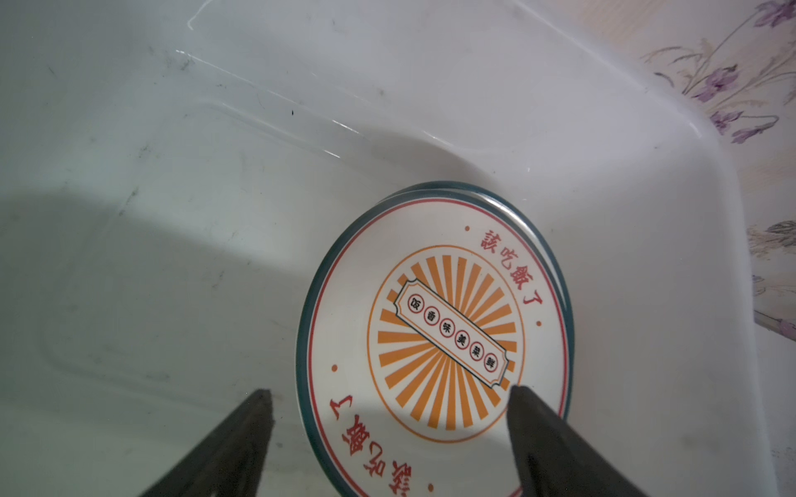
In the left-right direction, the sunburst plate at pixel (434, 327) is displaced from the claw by 29 mm to the right.
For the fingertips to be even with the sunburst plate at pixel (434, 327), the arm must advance 75 mm.
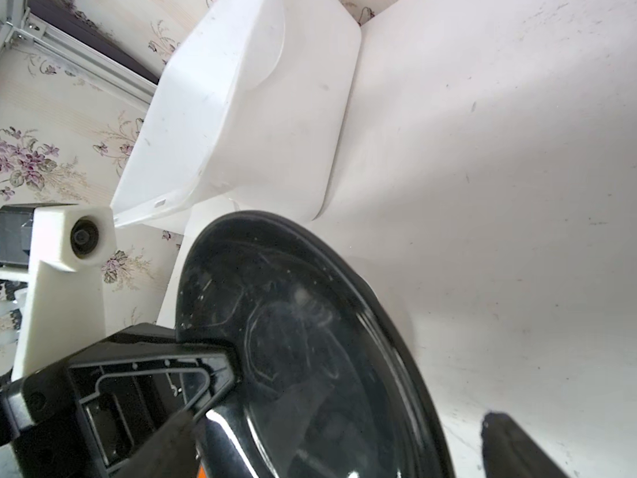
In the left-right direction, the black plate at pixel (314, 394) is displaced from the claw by 7 mm to the left.
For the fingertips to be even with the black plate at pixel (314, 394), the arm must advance 46 mm.
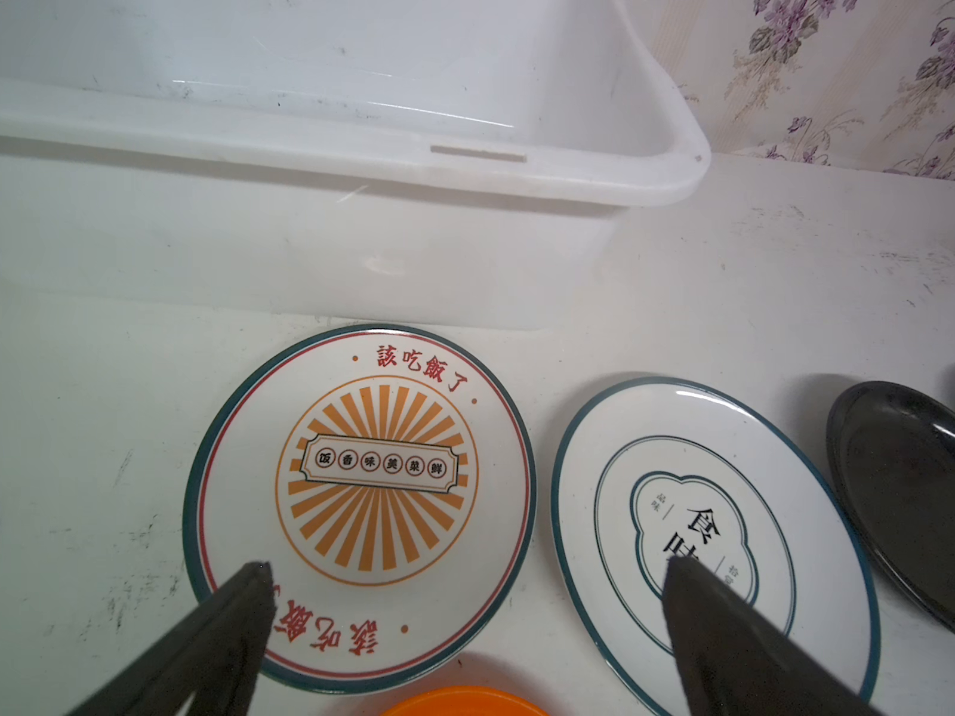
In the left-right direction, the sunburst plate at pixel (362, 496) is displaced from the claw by 57 mm to the left.
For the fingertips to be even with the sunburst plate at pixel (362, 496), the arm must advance 102 mm.
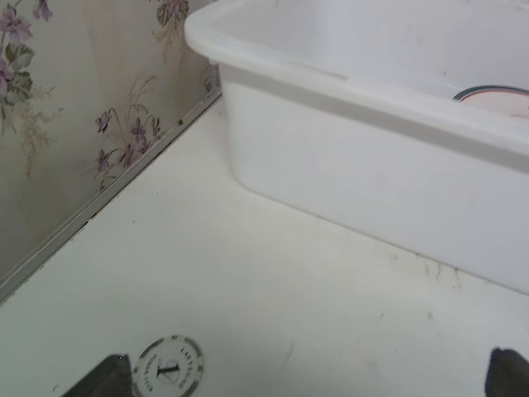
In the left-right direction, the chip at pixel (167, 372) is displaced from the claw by 86 mm to the left.
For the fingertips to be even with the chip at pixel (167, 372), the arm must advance 85 mm.
